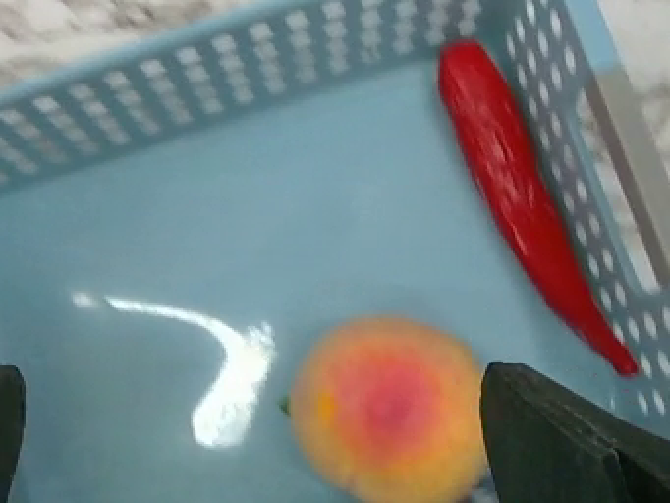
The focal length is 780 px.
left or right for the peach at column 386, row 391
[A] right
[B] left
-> A
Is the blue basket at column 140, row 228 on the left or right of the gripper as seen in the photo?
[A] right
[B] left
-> B
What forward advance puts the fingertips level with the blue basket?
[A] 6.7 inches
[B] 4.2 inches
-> A
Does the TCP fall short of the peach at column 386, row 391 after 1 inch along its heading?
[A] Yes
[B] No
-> A
